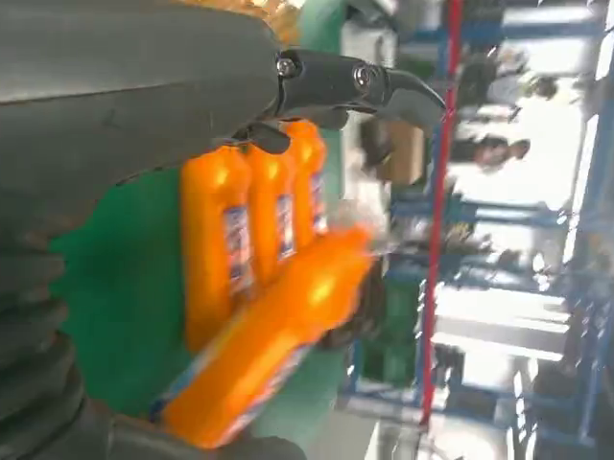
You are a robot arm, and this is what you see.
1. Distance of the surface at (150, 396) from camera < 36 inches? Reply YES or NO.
YES
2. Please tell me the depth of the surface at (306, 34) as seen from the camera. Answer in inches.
27.6
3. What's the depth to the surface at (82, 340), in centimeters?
37.3
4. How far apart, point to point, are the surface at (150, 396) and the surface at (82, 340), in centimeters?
11.7
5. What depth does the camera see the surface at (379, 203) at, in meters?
1.259
